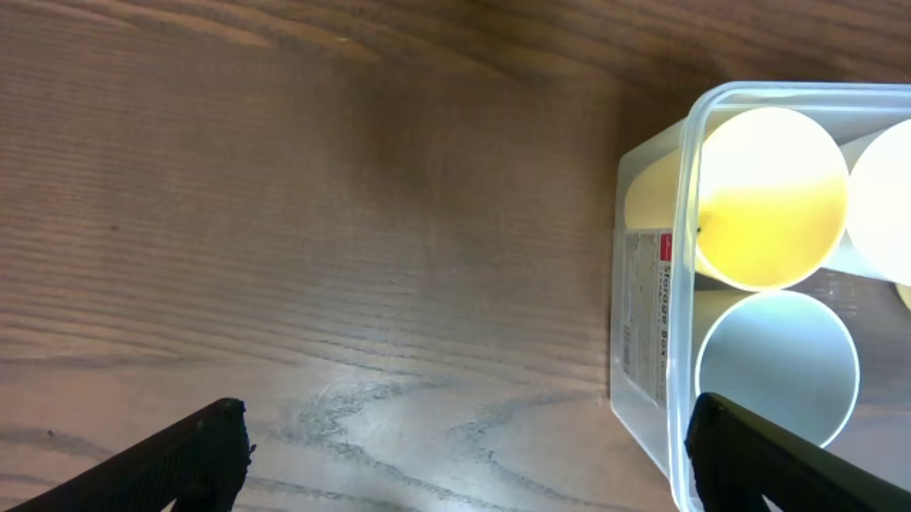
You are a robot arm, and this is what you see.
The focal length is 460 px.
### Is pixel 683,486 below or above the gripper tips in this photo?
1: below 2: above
1

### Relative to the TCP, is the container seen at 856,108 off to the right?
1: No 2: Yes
2

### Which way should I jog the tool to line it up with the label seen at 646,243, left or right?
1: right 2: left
1

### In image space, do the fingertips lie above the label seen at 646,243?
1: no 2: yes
1

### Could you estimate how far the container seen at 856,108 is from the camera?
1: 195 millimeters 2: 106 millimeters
1

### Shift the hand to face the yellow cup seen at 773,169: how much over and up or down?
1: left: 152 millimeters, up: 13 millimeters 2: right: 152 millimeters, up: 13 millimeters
2

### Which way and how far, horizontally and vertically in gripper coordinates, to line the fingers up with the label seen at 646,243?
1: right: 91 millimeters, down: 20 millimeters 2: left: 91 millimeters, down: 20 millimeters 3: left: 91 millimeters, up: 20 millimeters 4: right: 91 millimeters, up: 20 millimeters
1

